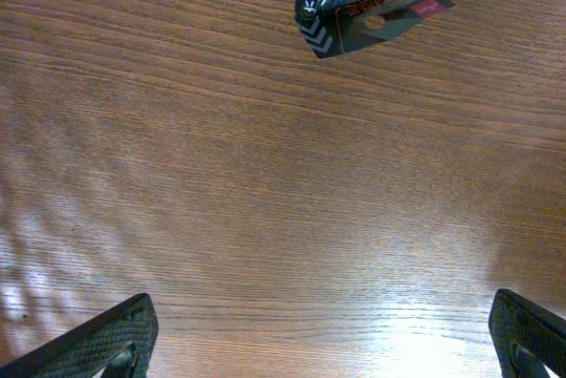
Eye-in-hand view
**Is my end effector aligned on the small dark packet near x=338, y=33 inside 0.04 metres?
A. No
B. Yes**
A.

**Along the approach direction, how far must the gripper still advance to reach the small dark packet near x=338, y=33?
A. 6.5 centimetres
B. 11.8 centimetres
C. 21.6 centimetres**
B.

